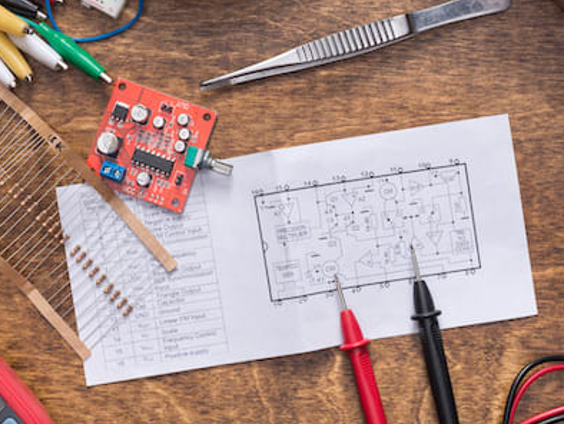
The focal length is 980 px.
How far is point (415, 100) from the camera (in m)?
0.456
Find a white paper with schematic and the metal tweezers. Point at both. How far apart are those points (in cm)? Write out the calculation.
White paper with schematic: at (308, 244), depth ≈ 45.7 cm
Metal tweezers: at (368, 36), depth ≈ 44.8 cm
Offset across the image ≈ 9.9 cm
Depth offset = 45.7 − 44.8 = 0.9 cm
Distance = √(offset across the image² + depth offset²) = √(9.9² + 0.9²) = 9.9 cm
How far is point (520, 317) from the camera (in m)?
0.456
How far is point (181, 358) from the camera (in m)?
0.455
